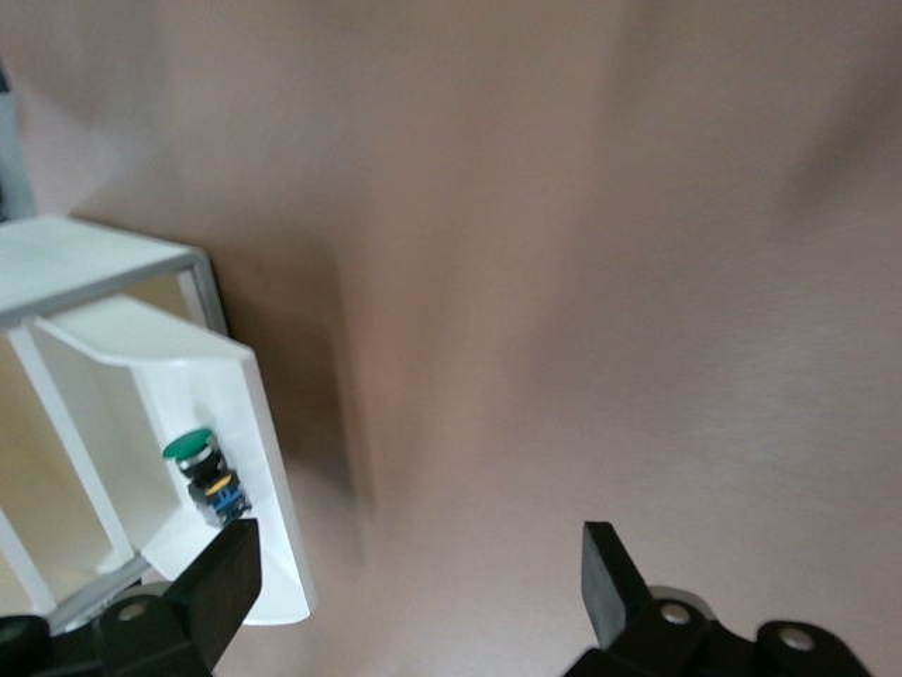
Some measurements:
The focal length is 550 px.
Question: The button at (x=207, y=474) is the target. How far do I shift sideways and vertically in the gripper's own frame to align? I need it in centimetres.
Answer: 18.7 cm left / 6.4 cm down

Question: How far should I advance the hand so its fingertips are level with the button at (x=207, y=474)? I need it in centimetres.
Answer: 26.3 cm

